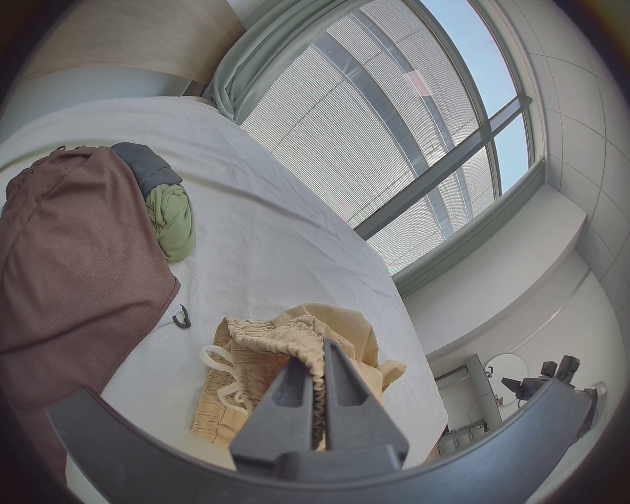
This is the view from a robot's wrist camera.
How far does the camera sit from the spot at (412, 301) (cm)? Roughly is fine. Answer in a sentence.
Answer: The depth of the spot at (412, 301) is 186 cm.
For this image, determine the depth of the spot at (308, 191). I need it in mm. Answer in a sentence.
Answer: The depth of the spot at (308, 191) is 1044 mm.
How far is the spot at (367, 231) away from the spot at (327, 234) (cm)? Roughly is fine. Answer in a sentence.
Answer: The distance separating the spot at (367, 231) and the spot at (327, 234) is roughly 79 cm.
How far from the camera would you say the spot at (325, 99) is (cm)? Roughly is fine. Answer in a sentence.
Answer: The range from the camera to the spot at (325, 99) is 87 cm.
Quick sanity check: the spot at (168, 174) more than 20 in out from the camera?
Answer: no
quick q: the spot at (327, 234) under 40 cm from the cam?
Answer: no
